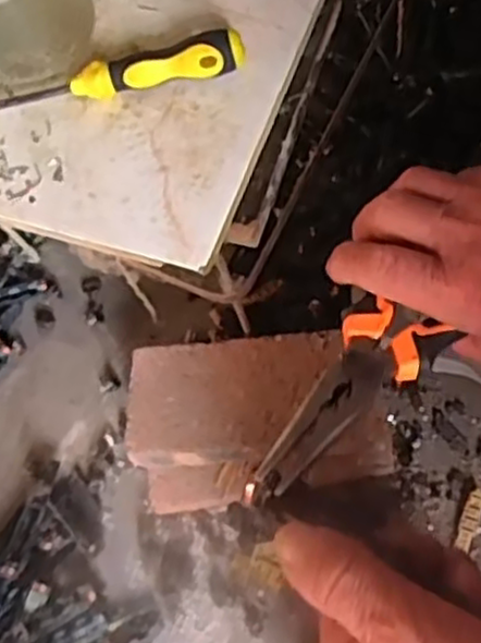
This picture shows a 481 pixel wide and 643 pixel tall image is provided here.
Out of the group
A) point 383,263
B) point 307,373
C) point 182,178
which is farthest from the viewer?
point 307,373

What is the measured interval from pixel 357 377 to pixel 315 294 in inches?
18.65

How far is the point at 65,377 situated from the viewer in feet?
2.67

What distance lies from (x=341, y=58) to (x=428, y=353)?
645 millimetres

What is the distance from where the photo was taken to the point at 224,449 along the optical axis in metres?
0.68

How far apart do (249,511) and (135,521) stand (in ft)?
0.35

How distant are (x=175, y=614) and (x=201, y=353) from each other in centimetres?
22.2

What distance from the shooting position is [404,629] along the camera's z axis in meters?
0.24

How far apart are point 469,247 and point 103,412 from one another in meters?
0.55

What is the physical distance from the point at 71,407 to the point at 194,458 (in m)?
0.17

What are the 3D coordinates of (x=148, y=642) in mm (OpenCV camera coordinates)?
(-73, 265, 713)

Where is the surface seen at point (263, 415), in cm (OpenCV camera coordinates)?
(2.2, 7.6, 67.0)

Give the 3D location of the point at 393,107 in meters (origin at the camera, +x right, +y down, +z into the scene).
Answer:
(0.165, -0.232, 0.806)

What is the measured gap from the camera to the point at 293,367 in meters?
0.68

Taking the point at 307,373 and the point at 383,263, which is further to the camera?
the point at 307,373

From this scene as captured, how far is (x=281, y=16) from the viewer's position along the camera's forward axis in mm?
396

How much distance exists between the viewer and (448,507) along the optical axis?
2.313 feet

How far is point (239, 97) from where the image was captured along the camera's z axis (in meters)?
0.38

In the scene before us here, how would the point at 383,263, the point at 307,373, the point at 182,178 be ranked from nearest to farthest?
the point at 383,263
the point at 182,178
the point at 307,373

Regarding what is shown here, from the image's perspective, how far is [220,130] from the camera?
1.227 ft

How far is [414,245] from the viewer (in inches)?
12.79

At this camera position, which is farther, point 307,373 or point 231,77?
point 307,373

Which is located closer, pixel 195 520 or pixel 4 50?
pixel 4 50
